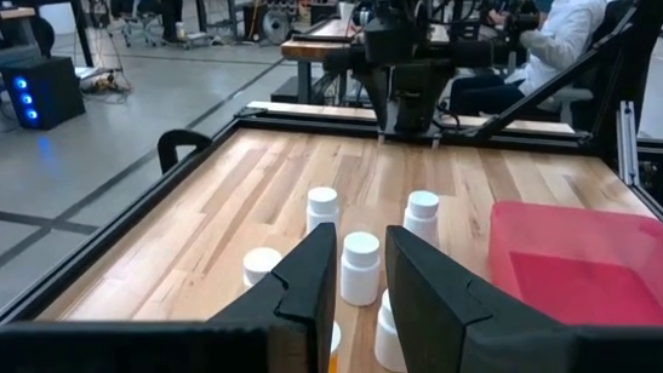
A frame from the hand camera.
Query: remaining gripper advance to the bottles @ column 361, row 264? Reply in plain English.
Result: I'd say 23.6 cm.
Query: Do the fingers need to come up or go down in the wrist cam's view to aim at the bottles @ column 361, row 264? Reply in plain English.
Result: Down, as the camera sees it.
